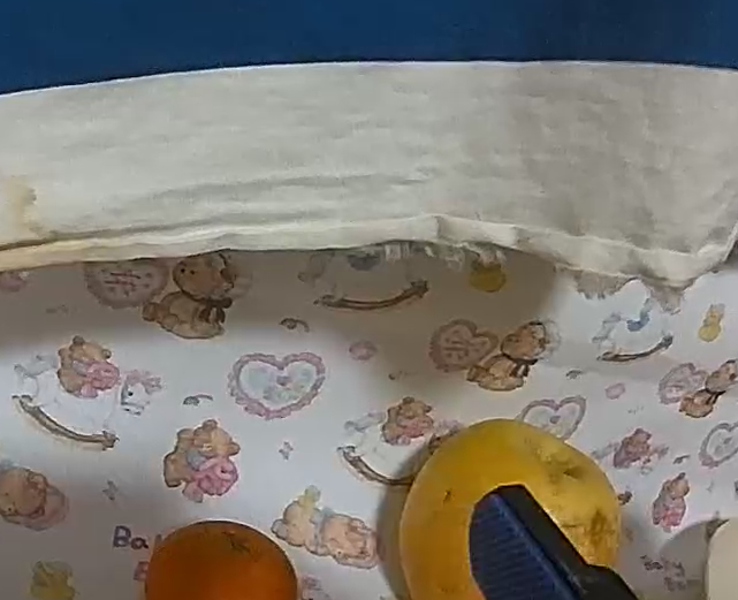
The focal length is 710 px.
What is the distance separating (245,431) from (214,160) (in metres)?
0.14

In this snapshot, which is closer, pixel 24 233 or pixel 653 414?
pixel 24 233

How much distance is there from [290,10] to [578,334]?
190 mm

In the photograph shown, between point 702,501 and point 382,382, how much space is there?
24.0 cm

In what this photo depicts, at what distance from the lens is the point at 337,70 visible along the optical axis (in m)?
0.16

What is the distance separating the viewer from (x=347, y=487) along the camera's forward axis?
0.29 metres

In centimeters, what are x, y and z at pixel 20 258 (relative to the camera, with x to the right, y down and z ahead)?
(-8.3, -1.0, 15.4)

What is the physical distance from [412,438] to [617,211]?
0.17 meters

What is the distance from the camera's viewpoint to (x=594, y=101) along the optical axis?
0.15 meters

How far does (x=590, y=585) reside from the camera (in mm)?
88

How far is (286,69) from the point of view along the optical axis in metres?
0.16

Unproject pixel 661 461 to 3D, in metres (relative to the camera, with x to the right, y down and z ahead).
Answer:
(0.164, 0.085, 0.356)

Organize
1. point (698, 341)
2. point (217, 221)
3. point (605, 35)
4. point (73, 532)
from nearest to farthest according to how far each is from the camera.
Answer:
point (605, 35)
point (217, 221)
point (73, 532)
point (698, 341)

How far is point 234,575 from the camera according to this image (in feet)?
0.68

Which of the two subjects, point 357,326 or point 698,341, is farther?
point 698,341

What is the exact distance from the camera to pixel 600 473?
26.3cm

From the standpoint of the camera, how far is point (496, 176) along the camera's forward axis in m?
0.17

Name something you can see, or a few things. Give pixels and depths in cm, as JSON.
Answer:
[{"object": "tangerine", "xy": [222, 589], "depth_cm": 20.4}]
